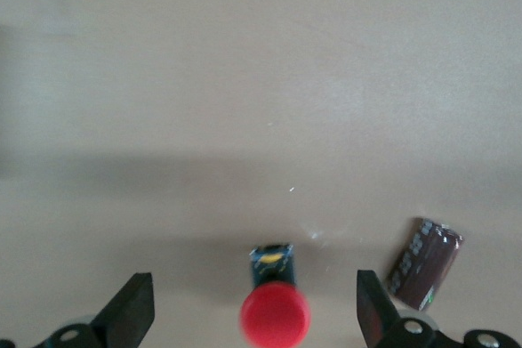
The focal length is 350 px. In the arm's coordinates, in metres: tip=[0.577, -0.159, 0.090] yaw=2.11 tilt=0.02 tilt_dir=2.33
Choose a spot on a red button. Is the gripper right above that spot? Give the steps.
Red button: pixel (274, 311)
Spot straight below the gripper: (262, 221)
Offset right in the image ~ 0.008 m
Offset up in the image ~ -0.027 m
Image right, in the arm's axes = (cos(yaw), sin(yaw)) = (cos(2.11), sin(2.11)) = (-0.513, 0.858)
Image up, in the arm's axes = (-sin(yaw), cos(yaw)) = (-0.858, -0.513)
Move = offset right * image right + offset up * image up = 0.008 * (-0.513, 0.858) + (-0.027) * (-0.858, -0.513) = (0.019, 0.021) m
Target = tip + move = (0.577, -0.159) + (0.019, 0.021) = (0.596, -0.138) m
Distance to move = sqrt(0.019**2 + 0.021**2) = 0.028 m
Lined up (within 0.02 m)? 0.028 >= 0.02, so no
